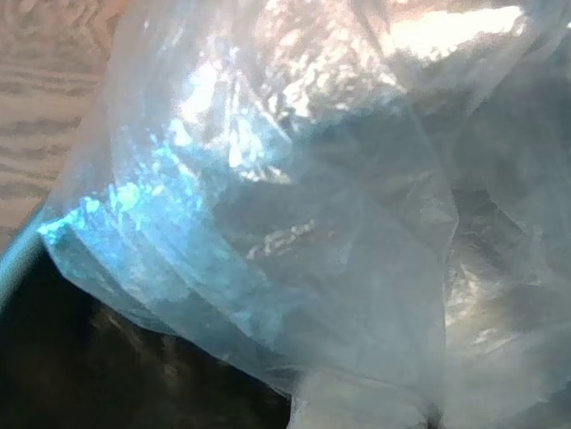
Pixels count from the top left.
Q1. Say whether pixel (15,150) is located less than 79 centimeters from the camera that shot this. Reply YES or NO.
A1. YES

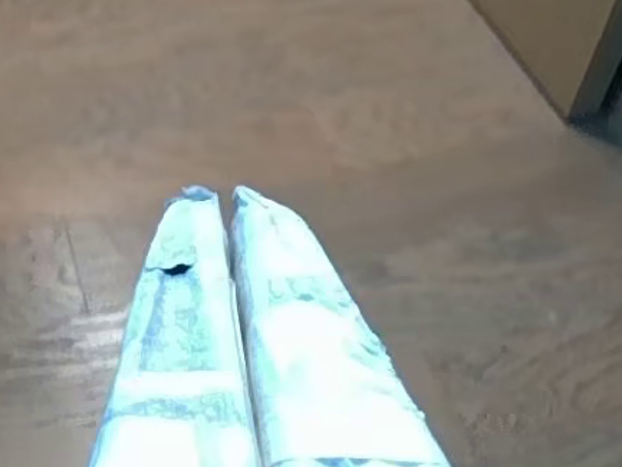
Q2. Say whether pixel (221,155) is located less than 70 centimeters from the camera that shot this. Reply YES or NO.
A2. NO

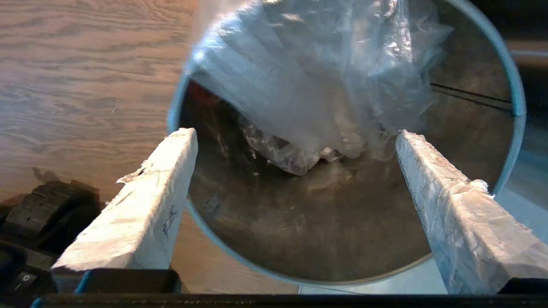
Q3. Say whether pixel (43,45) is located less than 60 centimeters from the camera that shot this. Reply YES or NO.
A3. YES

